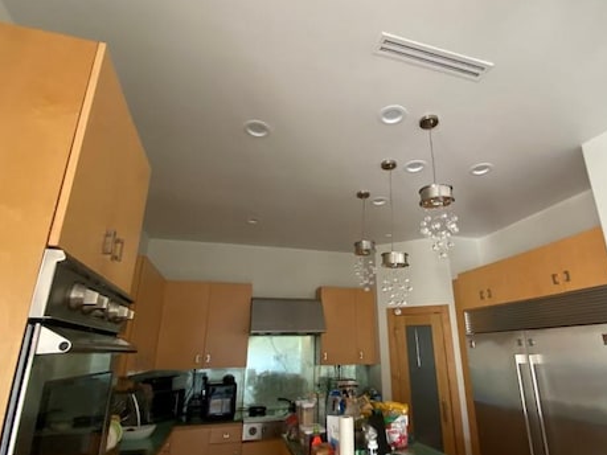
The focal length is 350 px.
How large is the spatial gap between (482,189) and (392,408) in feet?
6.26

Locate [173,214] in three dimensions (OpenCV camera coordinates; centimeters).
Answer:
(-123, -11, 352)

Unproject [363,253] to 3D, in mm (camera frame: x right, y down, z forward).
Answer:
(444, 191, 2455)

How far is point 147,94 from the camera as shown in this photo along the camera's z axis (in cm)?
193

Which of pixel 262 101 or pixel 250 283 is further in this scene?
pixel 250 283

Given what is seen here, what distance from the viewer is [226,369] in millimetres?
3997

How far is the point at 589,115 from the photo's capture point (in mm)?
1885

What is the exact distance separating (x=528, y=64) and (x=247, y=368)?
383 cm

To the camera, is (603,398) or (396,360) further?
(396,360)

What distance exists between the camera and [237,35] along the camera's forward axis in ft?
5.10

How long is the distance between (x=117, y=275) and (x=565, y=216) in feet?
11.5

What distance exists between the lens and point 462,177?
2622 millimetres

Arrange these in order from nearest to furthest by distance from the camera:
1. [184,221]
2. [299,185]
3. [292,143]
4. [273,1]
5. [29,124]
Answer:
[29,124] < [273,1] < [292,143] < [299,185] < [184,221]

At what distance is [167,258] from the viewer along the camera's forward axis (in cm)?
423

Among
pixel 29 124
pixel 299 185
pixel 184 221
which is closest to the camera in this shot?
pixel 29 124

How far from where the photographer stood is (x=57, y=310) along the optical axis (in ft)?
2.81

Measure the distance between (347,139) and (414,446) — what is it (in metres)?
2.05

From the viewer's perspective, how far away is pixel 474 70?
1627mm

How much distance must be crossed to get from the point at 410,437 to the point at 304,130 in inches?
89.8

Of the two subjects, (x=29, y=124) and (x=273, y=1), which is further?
(x=273, y=1)

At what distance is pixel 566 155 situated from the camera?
89.6 inches

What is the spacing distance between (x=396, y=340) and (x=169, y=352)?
2422mm

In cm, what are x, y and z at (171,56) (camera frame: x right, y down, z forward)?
(-59, -78, 169)
